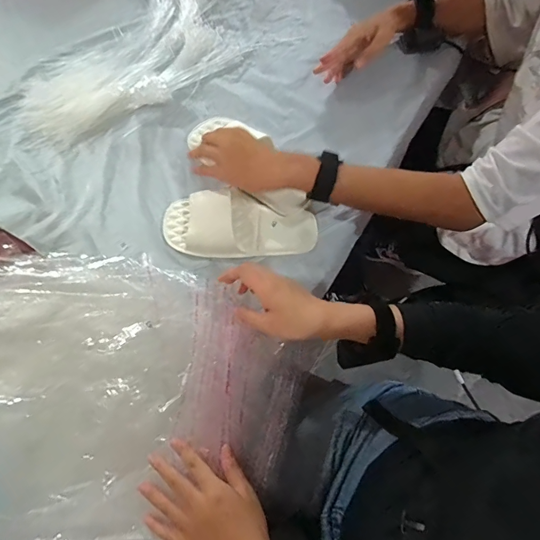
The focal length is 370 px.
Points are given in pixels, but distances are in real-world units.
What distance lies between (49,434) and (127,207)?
0.331m

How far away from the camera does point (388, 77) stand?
24.92 inches

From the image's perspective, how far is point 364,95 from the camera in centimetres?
62.6

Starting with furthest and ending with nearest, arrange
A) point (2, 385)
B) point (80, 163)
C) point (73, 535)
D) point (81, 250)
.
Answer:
point (80, 163)
point (81, 250)
point (2, 385)
point (73, 535)

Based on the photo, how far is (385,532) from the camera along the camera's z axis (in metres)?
0.375

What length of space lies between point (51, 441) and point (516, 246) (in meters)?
0.797

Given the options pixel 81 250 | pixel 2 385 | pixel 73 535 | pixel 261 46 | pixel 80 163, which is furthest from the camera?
pixel 261 46

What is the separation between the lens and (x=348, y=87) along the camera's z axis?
0.627 meters

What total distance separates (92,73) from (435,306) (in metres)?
0.686

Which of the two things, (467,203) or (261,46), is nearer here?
(467,203)

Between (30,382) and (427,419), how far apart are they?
49.9cm

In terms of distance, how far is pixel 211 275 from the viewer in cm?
51.1

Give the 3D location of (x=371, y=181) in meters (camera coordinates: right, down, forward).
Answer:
(0.129, -0.113, 0.460)

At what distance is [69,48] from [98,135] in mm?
214

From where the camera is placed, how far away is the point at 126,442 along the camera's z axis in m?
0.448

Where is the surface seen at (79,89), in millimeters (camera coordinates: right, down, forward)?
(-333, -316, 631)

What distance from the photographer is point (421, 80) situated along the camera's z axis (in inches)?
25.42

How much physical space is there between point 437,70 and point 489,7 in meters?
0.144

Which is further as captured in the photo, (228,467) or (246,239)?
(246,239)

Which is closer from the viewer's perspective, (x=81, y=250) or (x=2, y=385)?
(x=2, y=385)

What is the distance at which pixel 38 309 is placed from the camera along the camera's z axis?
0.502 metres

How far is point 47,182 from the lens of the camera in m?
0.606

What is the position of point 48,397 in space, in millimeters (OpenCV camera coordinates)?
(-279, 161, 469)
